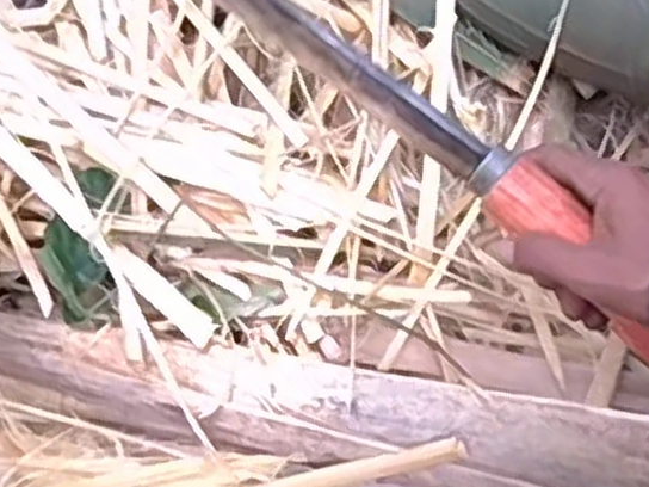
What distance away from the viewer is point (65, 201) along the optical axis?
1.748 feet

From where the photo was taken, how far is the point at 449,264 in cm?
55.1

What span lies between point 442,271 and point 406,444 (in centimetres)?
10.9

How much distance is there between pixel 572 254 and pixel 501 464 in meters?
0.128

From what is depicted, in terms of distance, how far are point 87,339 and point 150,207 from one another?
0.282 feet

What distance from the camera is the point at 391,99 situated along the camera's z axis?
0.457 m

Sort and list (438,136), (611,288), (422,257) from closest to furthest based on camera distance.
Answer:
(611,288)
(438,136)
(422,257)

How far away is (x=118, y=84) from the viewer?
578mm

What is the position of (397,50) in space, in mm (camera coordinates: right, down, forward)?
(47, -124, 584)

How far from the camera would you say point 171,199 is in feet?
1.825

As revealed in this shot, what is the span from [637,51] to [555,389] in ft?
0.660

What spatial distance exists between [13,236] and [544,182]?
313 mm

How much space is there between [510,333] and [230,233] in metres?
0.181

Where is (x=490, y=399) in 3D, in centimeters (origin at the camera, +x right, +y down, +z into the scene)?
(8.6, 8.0, 47.9)

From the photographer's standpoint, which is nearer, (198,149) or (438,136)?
(438,136)

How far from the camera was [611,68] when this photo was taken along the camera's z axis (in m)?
0.533

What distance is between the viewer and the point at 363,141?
0.588 m

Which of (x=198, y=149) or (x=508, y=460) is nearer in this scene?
(x=508, y=460)

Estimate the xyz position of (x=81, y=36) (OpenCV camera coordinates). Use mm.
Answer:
(-156, -134, 591)

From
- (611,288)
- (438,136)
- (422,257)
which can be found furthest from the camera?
(422,257)

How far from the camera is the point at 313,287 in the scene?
546mm

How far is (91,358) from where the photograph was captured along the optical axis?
51.3 centimetres

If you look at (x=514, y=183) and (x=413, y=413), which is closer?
(x=514, y=183)
